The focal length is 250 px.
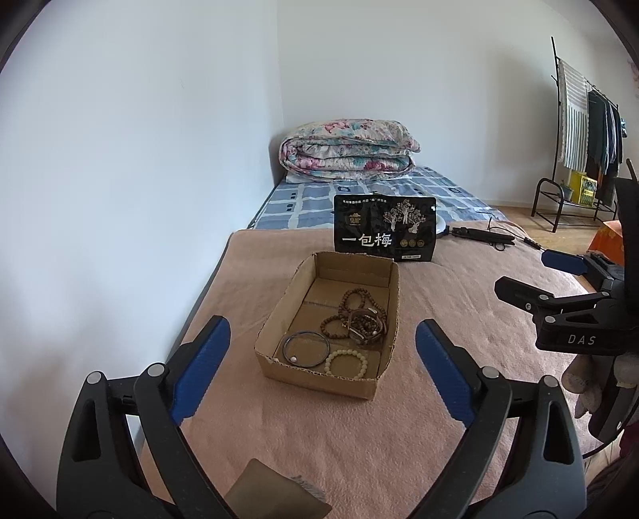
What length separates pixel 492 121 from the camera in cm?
141.0

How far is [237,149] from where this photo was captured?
0.720 m

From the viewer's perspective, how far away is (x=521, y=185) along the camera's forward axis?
164.3 cm

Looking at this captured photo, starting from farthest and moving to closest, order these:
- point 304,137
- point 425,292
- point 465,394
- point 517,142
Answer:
point 517,142 > point 304,137 > point 425,292 > point 465,394

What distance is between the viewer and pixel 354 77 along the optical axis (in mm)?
1354

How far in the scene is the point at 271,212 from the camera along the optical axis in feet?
2.996

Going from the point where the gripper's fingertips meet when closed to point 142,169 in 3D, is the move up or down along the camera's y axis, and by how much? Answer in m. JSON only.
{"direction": "up", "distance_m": 0.165}

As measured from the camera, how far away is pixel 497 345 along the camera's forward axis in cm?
31.3

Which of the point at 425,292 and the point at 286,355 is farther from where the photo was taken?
the point at 425,292

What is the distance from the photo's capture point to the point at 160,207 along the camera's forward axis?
0.356m

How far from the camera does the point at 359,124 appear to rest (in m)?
1.126

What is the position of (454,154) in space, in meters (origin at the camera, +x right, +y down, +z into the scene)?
(1.036, -0.752, 1.597)

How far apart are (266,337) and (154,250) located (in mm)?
235

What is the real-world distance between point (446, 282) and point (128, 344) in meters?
0.590

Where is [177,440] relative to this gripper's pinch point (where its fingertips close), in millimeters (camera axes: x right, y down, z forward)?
(-40, 18, -86)

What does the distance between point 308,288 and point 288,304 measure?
8.7cm

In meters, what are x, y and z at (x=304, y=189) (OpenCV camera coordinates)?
(-0.078, -0.304, 1.164)

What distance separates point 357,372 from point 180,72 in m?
0.629

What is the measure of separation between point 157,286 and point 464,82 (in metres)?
2.127

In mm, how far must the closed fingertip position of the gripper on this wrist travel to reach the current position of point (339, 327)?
277

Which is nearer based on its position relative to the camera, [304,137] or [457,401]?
[457,401]

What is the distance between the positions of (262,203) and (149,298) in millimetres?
763

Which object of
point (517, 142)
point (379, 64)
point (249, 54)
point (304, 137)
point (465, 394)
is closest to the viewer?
point (465, 394)

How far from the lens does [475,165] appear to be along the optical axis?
1.624 metres

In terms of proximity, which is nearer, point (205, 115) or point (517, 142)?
point (205, 115)

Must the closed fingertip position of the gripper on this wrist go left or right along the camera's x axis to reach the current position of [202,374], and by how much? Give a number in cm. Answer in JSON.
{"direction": "left", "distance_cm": 5.0}

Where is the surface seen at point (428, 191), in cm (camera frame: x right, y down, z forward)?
(51.5, -29.0, 107.6)
